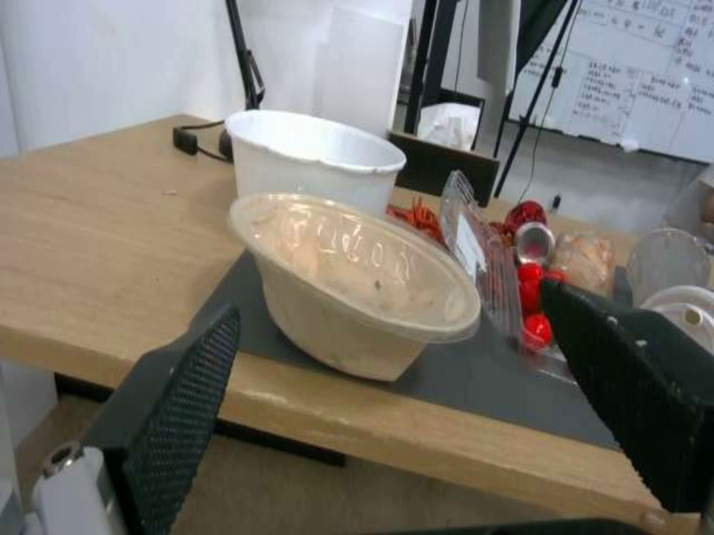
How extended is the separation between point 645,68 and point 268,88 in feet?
8.354

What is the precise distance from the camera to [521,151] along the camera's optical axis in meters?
2.662

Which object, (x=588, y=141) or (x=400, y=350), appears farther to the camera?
(x=588, y=141)

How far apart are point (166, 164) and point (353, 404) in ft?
1.460

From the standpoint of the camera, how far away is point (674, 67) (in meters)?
2.224

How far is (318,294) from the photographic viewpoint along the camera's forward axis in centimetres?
21.4

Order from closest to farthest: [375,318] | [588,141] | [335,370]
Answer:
[375,318] < [335,370] < [588,141]

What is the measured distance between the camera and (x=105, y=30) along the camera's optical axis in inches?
30.19

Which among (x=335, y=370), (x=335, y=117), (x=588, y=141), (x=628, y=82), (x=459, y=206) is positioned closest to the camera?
(x=335, y=370)

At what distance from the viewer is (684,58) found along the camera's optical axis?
2210 millimetres

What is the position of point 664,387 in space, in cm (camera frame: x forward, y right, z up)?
(7.3, 6.2, -1.7)

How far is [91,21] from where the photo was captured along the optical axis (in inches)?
30.03

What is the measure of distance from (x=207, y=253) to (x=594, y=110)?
105.96 inches

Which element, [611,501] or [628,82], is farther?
[628,82]

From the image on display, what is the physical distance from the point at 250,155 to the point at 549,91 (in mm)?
2478

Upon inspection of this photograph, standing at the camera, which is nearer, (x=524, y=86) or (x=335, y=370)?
(x=335, y=370)

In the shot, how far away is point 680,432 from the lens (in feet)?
0.230

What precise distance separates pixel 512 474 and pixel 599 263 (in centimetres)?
30.1

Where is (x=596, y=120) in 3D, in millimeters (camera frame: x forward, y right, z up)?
(2331, 1559, 760)

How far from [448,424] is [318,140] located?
379 millimetres

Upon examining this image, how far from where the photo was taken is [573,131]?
2.361 metres

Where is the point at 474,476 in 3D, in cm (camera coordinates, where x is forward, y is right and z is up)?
(23.5, 7.6, -9.8)

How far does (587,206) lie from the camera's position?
9.068ft
